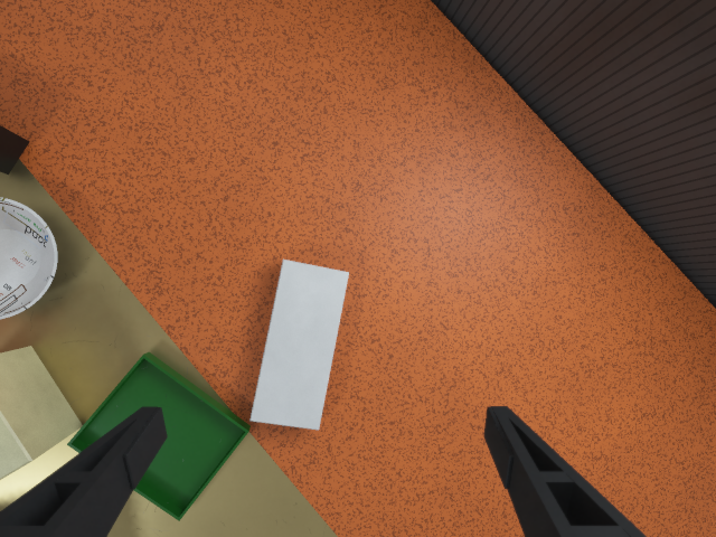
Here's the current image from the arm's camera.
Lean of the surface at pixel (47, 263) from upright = 47 deg
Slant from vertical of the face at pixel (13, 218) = 50 deg
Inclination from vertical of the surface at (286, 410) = 90 deg
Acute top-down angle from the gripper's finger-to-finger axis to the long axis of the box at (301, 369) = 79 deg
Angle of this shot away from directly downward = 10 deg
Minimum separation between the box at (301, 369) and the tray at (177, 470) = 0.3 inches
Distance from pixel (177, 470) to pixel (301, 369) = 4.8 inches
